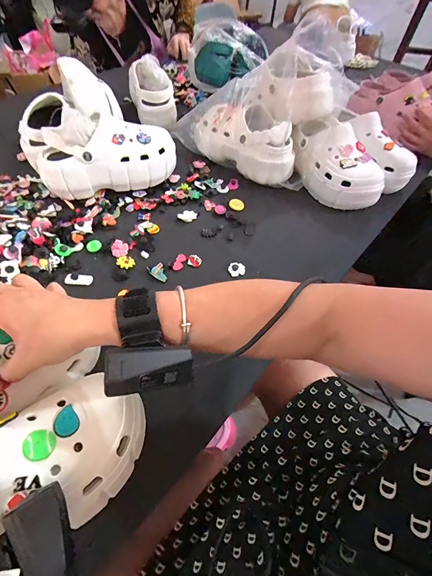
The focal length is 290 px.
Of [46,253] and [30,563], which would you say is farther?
[46,253]

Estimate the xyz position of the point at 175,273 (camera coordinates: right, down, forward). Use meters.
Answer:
(-0.066, -0.024, 0.473)

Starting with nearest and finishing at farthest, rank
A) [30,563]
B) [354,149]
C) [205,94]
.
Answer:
[30,563] < [354,149] < [205,94]

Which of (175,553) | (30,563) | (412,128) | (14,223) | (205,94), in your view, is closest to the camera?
(30,563)

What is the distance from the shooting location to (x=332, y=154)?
21.75 inches

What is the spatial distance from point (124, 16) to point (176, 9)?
0.673 feet

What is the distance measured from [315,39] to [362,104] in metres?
0.369

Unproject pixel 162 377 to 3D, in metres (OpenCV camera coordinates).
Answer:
(-0.043, 0.072, 0.235)

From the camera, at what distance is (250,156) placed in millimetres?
584

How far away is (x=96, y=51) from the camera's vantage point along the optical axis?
1045 mm

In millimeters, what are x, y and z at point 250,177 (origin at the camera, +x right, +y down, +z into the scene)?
(73, -232, 606)

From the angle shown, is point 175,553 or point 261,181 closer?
point 175,553

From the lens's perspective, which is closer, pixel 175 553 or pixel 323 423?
pixel 175 553

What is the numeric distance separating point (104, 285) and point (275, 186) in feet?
1.245

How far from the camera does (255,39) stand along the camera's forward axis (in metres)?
0.813

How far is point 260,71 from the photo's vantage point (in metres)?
0.574

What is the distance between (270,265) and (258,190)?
0.182 meters

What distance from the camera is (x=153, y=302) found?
0.258m

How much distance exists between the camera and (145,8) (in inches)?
39.77

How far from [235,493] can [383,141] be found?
2.293 ft

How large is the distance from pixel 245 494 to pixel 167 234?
453 millimetres

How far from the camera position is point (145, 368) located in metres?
0.229

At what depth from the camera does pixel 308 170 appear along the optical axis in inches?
23.46
